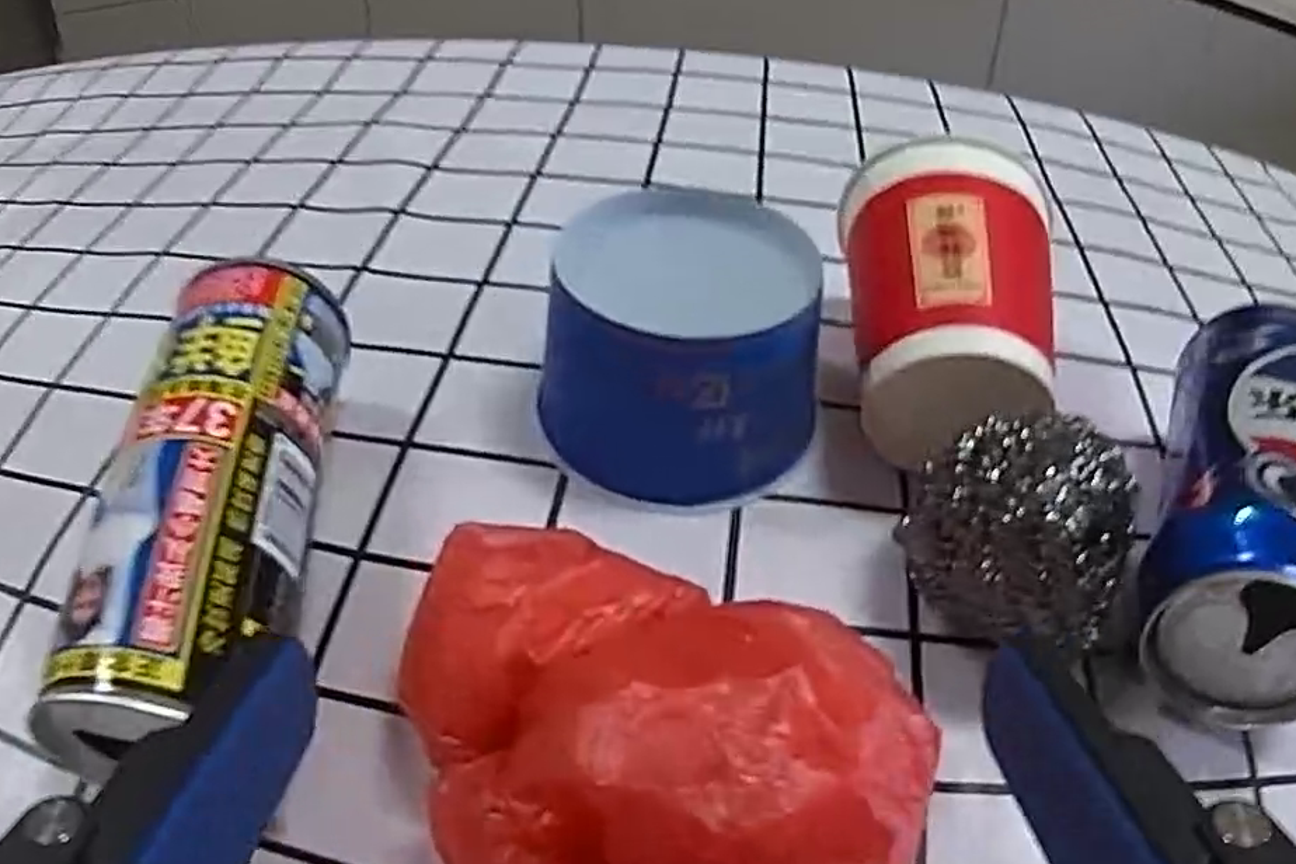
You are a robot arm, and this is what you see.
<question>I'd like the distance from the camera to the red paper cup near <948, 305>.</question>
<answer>approx. 200 mm</answer>
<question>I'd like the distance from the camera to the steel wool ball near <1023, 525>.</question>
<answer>approx. 161 mm</answer>
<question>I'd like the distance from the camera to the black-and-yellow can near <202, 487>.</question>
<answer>approx. 155 mm</answer>
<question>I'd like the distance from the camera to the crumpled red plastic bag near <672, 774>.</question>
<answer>approx. 117 mm</answer>
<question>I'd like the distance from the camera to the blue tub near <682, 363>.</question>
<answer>approx. 195 mm</answer>
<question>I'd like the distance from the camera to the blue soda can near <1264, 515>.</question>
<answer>approx. 142 mm</answer>
